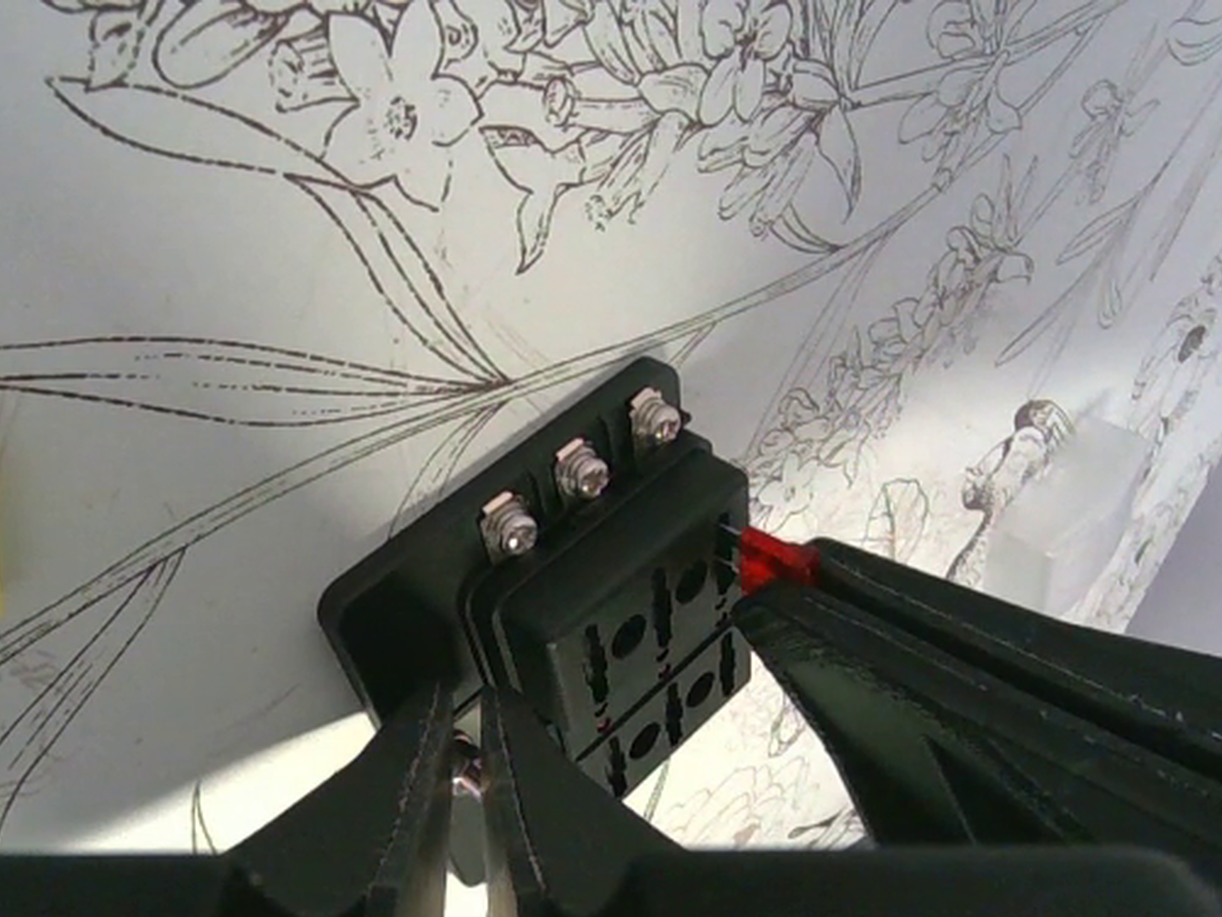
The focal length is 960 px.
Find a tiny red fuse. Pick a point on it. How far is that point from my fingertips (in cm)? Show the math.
Where the fingertips would meet: pixel (429, 703), depth ≈ 15.0 cm
Tiny red fuse: pixel (769, 559), depth ≈ 15.2 cm
Ahead = object depth − fingertip depth = 15.2 − 15.0 = 0.2 cm
Right of the fingertips ≈ 5.4 cm
Down from the fingertips ≈ -2.3 cm
Distance = √(ahead² + right² + down²) = √(0.2² + 5.4² + (-2.3)²) = 5.9 cm
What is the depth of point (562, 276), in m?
0.14
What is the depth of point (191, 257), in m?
0.10
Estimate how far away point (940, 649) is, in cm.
13.6
